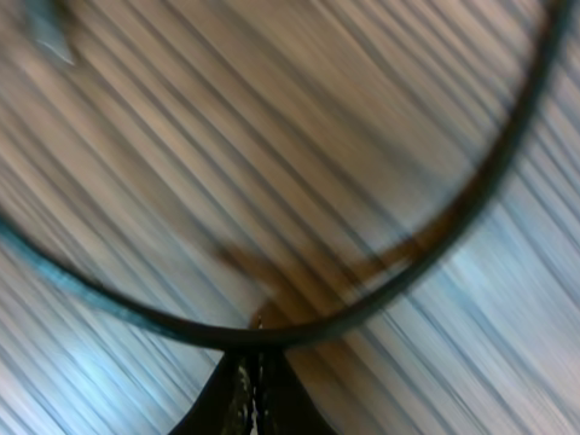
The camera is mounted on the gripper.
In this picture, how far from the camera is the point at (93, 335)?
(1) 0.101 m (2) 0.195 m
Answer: (1) 0.101 m
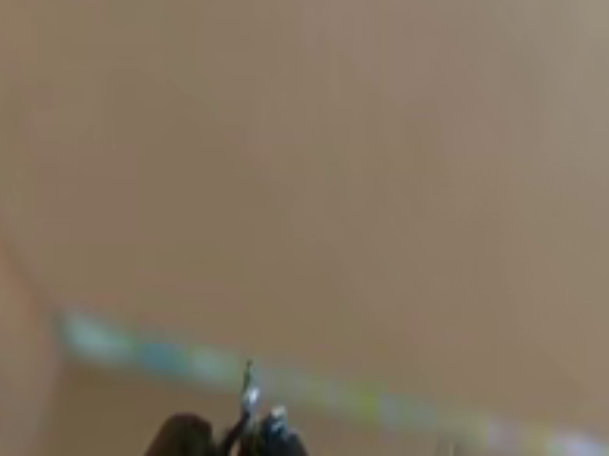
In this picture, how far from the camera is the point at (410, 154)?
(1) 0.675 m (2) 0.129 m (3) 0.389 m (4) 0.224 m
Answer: (1) 0.675 m
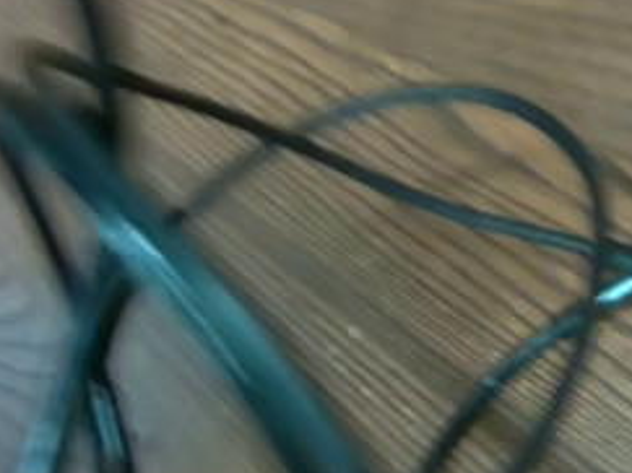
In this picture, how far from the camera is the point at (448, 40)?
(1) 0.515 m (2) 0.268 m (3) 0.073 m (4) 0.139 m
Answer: (2) 0.268 m
